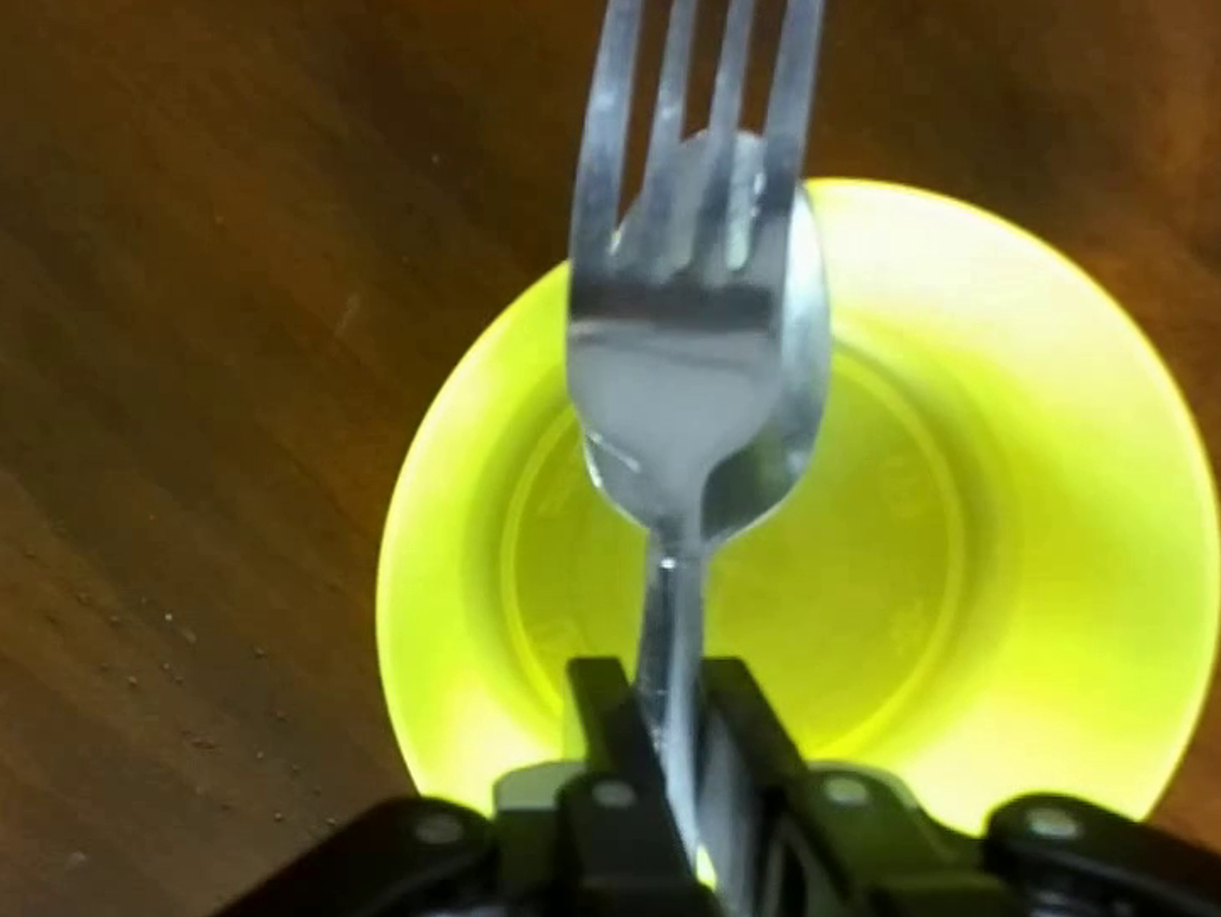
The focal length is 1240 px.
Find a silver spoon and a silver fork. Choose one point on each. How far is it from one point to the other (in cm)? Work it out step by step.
Silver spoon: at (783, 452), depth ≈ 16.7 cm
Silver fork: at (677, 369), depth ≈ 16.2 cm
Difference in the image plane ≈ 1.8 cm
Depth difference = 16.7 − 16.2 = 0.5 cm
Straight-line distance = √(difference in the image plane² + depth difference²) = √(1.8² + 0.5²) = 1.9 cm
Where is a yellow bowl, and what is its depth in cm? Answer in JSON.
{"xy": [1122, 513], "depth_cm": 18.8}
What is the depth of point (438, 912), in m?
0.11
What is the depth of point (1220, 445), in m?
0.22
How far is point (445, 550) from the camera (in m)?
0.20
